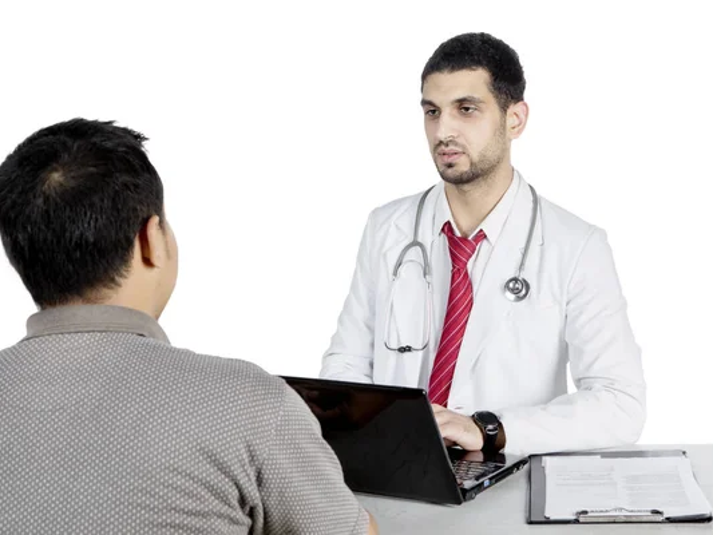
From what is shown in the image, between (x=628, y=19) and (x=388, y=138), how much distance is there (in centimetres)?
104

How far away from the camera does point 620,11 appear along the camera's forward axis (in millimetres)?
4322

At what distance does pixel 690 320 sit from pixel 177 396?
349cm

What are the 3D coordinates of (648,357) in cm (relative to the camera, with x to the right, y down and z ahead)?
(116, 36, 443)

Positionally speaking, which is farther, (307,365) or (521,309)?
(307,365)

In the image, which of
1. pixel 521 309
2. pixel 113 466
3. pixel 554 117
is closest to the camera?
pixel 113 466

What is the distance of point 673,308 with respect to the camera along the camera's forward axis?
4.40 metres

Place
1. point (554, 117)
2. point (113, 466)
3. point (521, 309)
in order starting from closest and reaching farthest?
1. point (113, 466)
2. point (521, 309)
3. point (554, 117)

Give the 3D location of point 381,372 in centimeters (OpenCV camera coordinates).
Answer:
(7, 27, 285)

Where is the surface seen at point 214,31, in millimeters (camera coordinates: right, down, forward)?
(-583, -972, 4555)

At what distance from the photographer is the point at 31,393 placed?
4.16 feet

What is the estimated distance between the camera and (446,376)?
8.97ft

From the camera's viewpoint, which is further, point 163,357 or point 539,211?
point 539,211

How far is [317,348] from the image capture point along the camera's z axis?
4565 mm

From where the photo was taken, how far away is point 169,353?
4.23 feet

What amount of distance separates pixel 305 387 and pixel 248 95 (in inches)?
109

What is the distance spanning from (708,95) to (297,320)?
6.07ft

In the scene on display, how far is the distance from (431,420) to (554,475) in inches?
14.2

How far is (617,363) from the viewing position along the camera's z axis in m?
2.56

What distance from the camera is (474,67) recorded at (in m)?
2.79

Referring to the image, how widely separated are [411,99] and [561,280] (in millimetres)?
1910

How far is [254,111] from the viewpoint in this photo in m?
4.56

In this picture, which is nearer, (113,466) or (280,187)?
(113,466)
